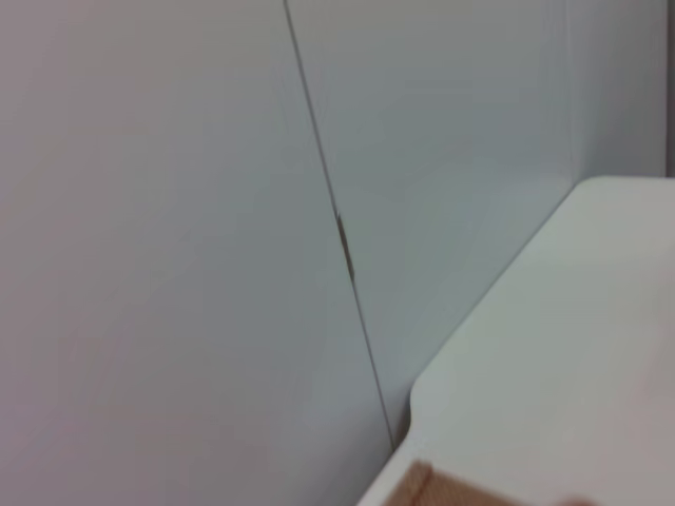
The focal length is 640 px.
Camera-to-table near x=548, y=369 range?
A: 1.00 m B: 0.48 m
B

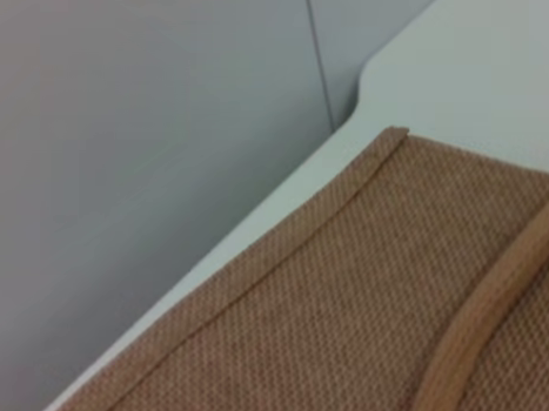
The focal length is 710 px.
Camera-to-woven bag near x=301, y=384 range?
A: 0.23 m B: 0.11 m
A

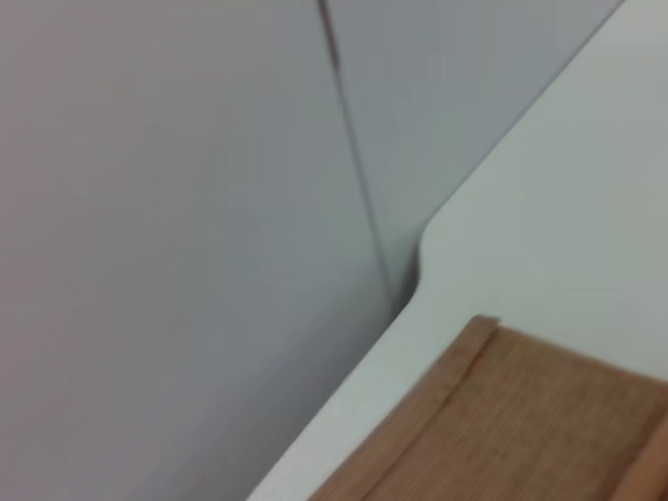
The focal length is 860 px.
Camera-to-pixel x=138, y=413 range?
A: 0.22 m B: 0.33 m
B

